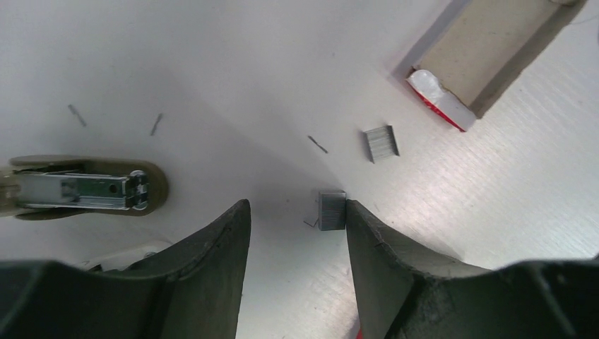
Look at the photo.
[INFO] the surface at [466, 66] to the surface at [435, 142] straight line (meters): 0.037
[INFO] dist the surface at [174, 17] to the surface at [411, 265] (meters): 0.148
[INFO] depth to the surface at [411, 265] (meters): 0.070
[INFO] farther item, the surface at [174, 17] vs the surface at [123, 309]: surface at [174, 17]
